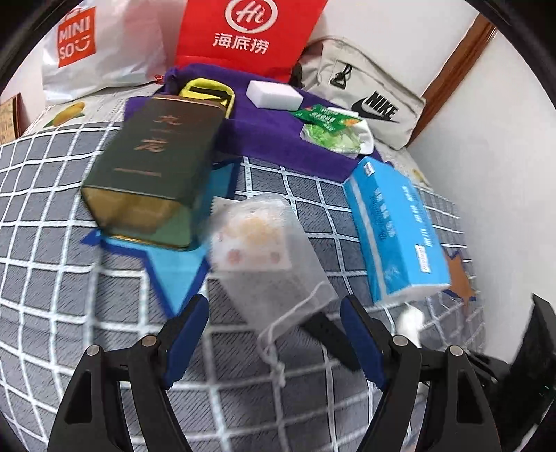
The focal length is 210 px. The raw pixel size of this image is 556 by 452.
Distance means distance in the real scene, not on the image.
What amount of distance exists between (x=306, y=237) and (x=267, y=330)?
0.092 metres

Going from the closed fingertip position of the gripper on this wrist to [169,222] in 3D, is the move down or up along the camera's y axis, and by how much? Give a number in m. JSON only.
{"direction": "up", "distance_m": 0.046}

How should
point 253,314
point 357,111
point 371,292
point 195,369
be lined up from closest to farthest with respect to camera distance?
1. point 195,369
2. point 253,314
3. point 371,292
4. point 357,111

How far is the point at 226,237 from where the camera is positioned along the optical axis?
6.48 inches

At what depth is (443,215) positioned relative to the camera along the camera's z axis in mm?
362

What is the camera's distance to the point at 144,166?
0.102 m

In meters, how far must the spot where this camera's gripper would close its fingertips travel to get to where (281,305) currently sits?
0.028

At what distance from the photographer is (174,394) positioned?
99mm

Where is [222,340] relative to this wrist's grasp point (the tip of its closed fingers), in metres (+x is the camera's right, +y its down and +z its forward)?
(-0.034, 0.031, -0.002)

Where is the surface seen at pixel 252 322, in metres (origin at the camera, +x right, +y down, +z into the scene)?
(-0.015, 0.056, 0.142)

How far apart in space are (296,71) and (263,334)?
46.9cm

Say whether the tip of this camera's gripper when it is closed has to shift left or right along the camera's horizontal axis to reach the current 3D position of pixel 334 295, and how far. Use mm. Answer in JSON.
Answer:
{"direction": "right", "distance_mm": 52}

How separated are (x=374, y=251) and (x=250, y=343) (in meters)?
0.144

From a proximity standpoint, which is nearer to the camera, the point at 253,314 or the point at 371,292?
the point at 253,314

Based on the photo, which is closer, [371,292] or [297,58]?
[371,292]

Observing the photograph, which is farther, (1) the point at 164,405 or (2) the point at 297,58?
(2) the point at 297,58

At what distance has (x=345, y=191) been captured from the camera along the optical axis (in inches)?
10.12

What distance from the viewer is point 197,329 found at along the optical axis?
3.64 inches

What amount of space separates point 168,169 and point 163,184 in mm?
11

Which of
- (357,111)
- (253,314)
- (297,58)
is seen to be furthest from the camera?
(357,111)

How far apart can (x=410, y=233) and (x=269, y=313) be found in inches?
5.72

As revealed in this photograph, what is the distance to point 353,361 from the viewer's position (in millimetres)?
150

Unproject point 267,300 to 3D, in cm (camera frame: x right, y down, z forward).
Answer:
(-0.5, 4.3, 15.3)

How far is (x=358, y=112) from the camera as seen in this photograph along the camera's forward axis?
36.2cm

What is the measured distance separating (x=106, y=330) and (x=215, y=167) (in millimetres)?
174

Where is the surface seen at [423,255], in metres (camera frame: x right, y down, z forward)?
(0.137, 0.012, 0.162)

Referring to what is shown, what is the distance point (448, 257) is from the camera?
30.2cm
